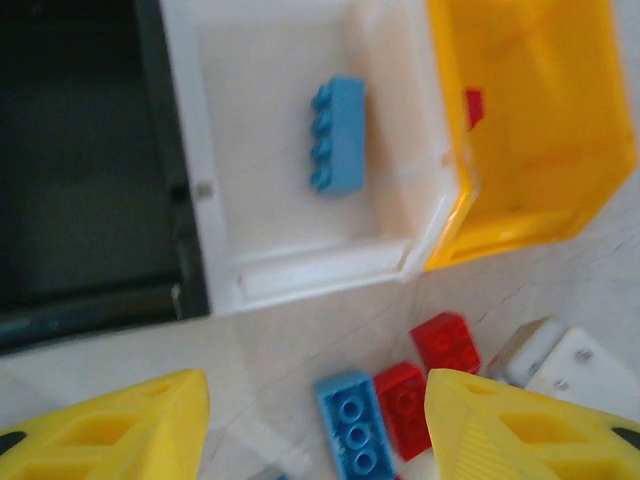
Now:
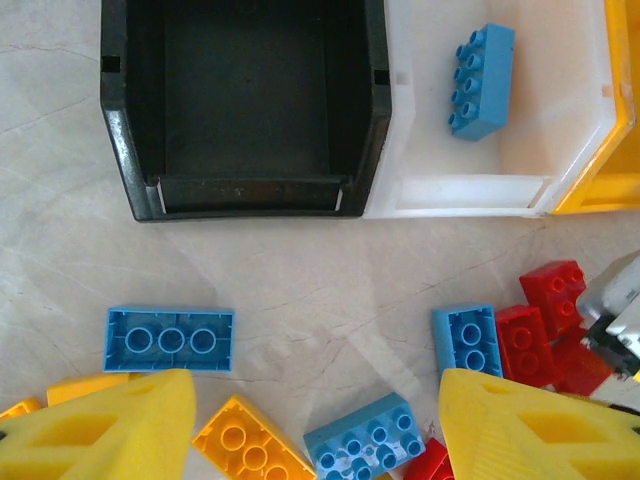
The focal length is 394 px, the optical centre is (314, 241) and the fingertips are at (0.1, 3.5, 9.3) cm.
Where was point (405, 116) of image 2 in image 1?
[214, 226]
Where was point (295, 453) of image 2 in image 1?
out of view
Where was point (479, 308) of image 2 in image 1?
[357, 383]
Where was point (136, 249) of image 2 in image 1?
out of view
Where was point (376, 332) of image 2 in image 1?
[257, 417]
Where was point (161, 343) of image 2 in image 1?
out of view
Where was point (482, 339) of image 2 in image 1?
[364, 412]
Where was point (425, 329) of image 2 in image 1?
[310, 404]
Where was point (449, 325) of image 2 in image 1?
[325, 407]
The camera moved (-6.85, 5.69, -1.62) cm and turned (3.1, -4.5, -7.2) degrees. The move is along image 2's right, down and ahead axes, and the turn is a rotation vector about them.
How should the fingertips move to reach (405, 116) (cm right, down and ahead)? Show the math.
Same point in image 1: (214, 226)
Lens distortion: small
Without the rotation = (214, 226) rotated by (-3.1, 4.5, 7.2) degrees = (248, 237)
Disparity in x = 248 − 405 = -157 px
Pixels from centre = 248 − 314 = -66 px
Depth = (focal length × move right − pixels from centre × move ahead) ÷ disparity = (394 × (-6.85) − (-66) × (-1.62)) ÷ (-157) = (-2698.9 − 106.92) ÷ (-157) = -2805.82 ÷ (-157) = 17.9 cm
Right of the camera = (x − centre x) × depth ÷ focal length = (405 − 314) × 17.9 ÷ 394 = 4.1 cm
Down from the camera = (y − centre y) × depth ÷ focal length = (116 − 241) × 17.9 ÷ 394 = -5.7 cm
From the fingertips = (right, down, depth) − fingertips = (4.1, -5.7, 17.9) − (0.1, 3.5, 9.3) = (4.0, -9.2, 8.6) cm
Would closing now pinch that exact spot? no
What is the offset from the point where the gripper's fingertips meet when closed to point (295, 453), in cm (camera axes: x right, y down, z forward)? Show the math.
Same point in image 1: out of view, so can't triangulate
Depth ≈ 21.1 cm
Right of the camera = (x − centre x) × depth ÷ focal length = (295 − 314) × 21.1 ÷ 394 = -1.0 cm
Down from the camera = (y − centre y) × depth ÷ focal length = (453 − 241) × 21.1 ÷ 394 = 11.4 cm
From the fingertips = (right, down, depth) − fingertips = (-1.0, 11.4, 21.1) − (0.1, 3.5, 9.3) = (-1.1, 7.9, 11.8) cm
Would closing now pinch that exact spot? no
